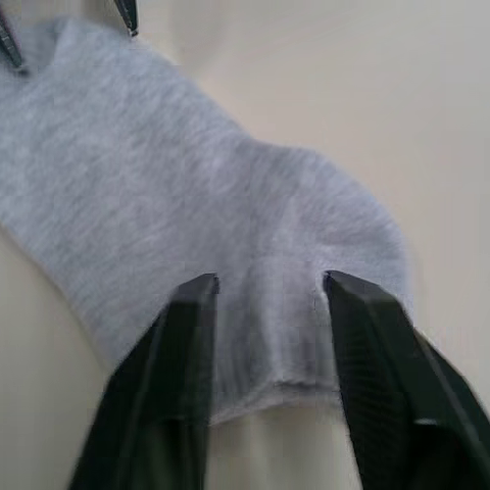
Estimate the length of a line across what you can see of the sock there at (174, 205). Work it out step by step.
Real size ≈ 8.8 cm
Edge pixels: (92, 338), (229, 118)
Apparent size = √((229 - 92)² + (338 - 118)²) = 259 px
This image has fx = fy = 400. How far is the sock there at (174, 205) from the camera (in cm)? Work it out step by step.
Distance from the camera = focal length · real size / apparent size = 400 · 8.8 / 259 = 13.6 cm
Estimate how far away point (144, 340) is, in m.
0.070
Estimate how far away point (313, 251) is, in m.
0.112
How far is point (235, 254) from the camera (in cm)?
11.4
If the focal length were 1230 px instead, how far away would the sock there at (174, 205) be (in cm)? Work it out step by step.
Distance from the camera = focal length · real size / apparent size = 1230 · 8.8 / 259 = 41.8 cm
